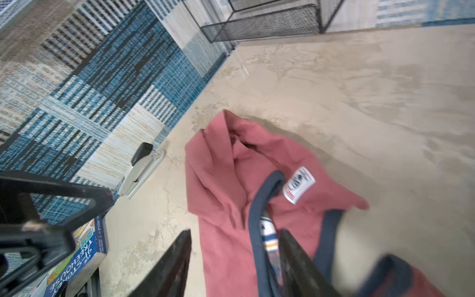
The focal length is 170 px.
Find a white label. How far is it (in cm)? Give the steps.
Pixel: (302, 180)
Opposite edges: (286, 197), (309, 172)
Size in pixels = sqrt((309 - 286)^2 + (197 - 172)^2) = 34 px
Real size ≈ 4.2 cm
Depth = focal length * real size / size in pixels = 170 * 4.2 / 34 = 21.0 cm
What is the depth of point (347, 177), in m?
0.22
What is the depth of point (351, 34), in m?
0.34
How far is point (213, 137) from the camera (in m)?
0.30
